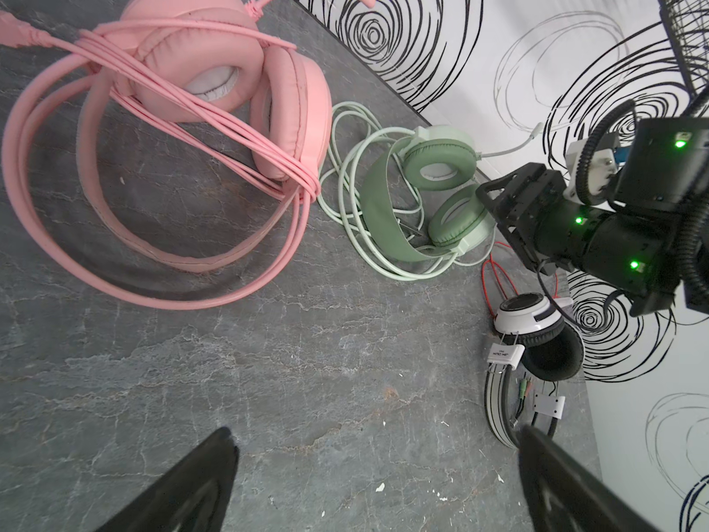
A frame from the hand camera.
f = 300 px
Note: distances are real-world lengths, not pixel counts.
[request] Distance between point column 469, row 204 and point column 266, row 217 please
Tell me briefly.
[reply] roughly 9.8 inches
[request] Distance between point column 545, row 395 and point column 239, row 31 please
Tell me briefly.
[reply] roughly 23.3 inches
[request] Distance between point column 560, row 116 and point column 446, row 78 please
Tell me briefly.
[reply] roughly 9.1 inches
[request] Which is more close to camera, point column 266, row 217 or point column 469, row 204? Tell me briefly.
[reply] Looks like point column 266, row 217.
[request] For this image, is point column 239, row 31 less than 5 inches away from the camera? Yes or no?
[reply] no
[request] How far does point column 545, row 395 lie from the point of view of this shot? Answer in a sentence.
[reply] I'd estimate 18.5 inches.
[request] Point column 446, row 78: more than 25 inches from the lens or not? Yes or no?
[reply] no
[request] So how far away from us is point column 194, row 357 in this picture? Tell me briefly.
[reply] Approximately 9.2 inches.
